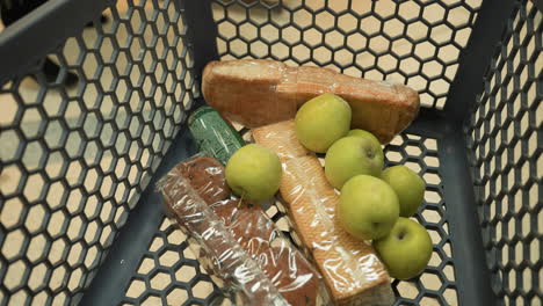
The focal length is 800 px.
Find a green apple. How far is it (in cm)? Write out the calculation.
Pixel: (368, 208)
Endpoints: (360, 175), (375, 238)
Apparent size = sqrt((375 - 360)^2 + (238 - 175)^2) = 65 px
True size ≈ 7.2 cm
Distance = focal length * true size / apparent size = 800 * 7.2 / 65 = 88.6 cm
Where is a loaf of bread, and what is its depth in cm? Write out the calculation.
Pixel: (297, 87)
Endpoints: (202, 82), (418, 108)
Apparent size = sqrt((418 - 202)^2 + (108 - 82)^2) = 218 px
True size ≈ 28.2 cm
Distance = focal length * true size / apparent size = 800 * 28.2 / 218 = 103.5 cm
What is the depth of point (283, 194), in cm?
97.5
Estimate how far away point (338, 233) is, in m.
0.934
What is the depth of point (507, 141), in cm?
92.6
